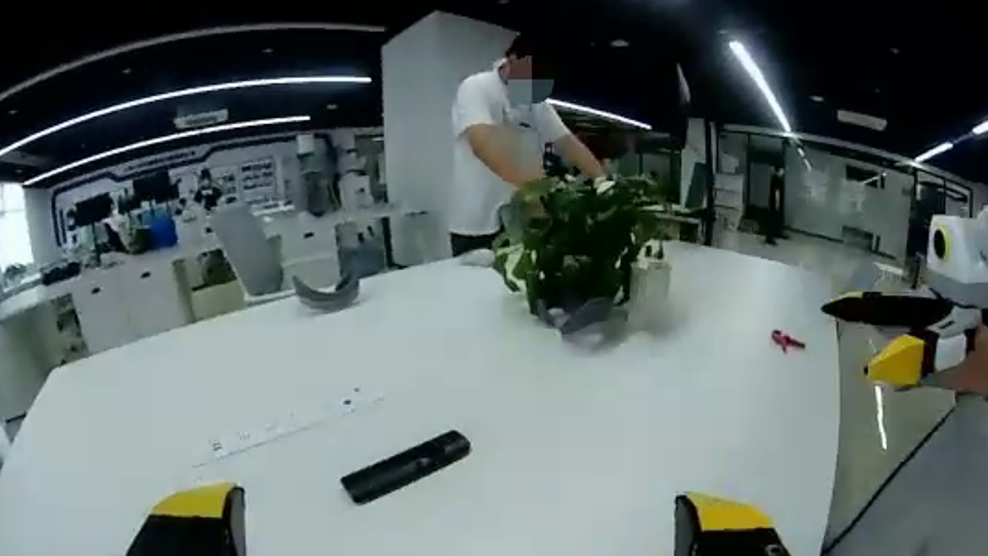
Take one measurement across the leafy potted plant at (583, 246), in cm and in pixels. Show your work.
Real size ≈ 32.2 cm
Opposite edges: (495, 248), (645, 245)
Size in the image = sqrt((645 - 495)^2 + (248 - 245)^2) = 150 px
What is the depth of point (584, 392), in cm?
53.3
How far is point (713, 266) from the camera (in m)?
1.14
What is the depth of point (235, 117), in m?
3.92
